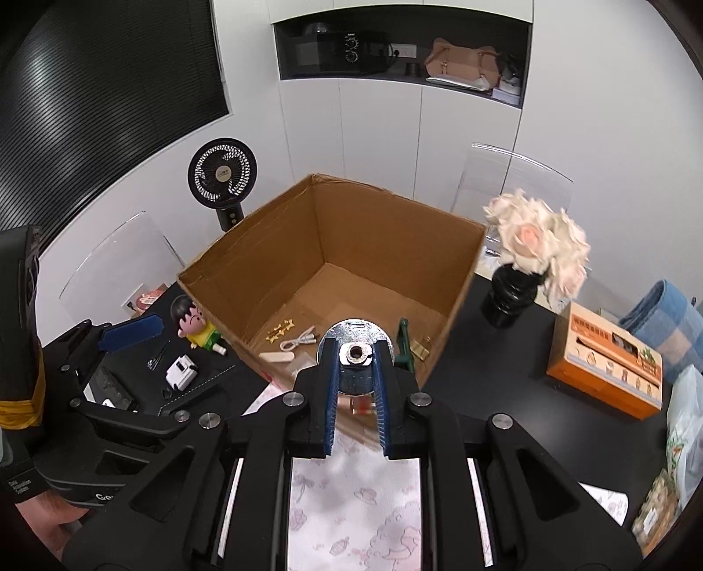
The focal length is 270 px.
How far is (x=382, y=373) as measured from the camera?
9.5 cm

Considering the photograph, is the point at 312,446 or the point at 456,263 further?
the point at 456,263

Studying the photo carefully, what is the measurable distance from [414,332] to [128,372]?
0.611 m

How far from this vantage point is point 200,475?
4.4cm

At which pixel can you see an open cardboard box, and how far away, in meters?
[245,246], 0.375 meters

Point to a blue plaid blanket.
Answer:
[663, 325]

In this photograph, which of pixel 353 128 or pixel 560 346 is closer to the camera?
pixel 560 346

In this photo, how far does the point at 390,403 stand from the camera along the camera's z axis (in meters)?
0.078

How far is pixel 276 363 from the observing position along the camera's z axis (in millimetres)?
421

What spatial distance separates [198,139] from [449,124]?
1170mm

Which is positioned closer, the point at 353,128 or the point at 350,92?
the point at 350,92

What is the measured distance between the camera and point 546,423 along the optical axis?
1.069 feet

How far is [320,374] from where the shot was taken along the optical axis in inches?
3.75

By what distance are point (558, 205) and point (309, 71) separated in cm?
137.7

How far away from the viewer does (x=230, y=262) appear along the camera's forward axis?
360mm

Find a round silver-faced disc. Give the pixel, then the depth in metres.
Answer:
[356,330], 0.131 metres

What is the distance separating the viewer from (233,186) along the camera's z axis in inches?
30.34

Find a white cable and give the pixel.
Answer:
[301,337]

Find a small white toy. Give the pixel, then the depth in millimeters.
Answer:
[180, 370], 398 millimeters

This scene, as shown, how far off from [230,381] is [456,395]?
0.382 meters

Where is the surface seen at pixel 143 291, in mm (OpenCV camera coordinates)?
(-1035, 68, 1050)

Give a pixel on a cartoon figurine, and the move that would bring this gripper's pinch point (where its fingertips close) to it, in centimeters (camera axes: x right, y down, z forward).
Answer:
[195, 327], offset (-27.8, 5.1, 28.7)

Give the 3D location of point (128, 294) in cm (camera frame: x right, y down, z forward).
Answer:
(-109.3, 8.4, 98.4)
